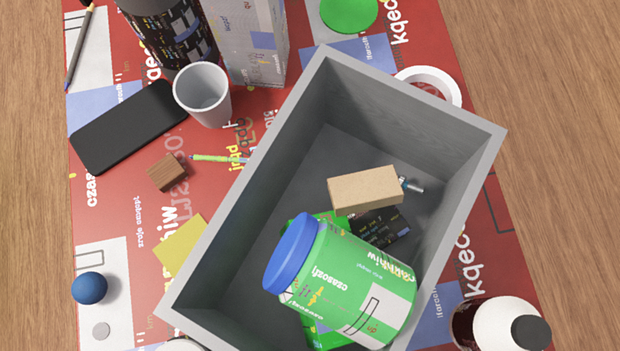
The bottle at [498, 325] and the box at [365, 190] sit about 0.177 m from each other.
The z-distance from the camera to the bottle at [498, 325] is 0.415 m.
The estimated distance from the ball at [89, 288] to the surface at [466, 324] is 0.422 m.
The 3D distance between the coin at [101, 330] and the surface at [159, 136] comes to 0.255 m.
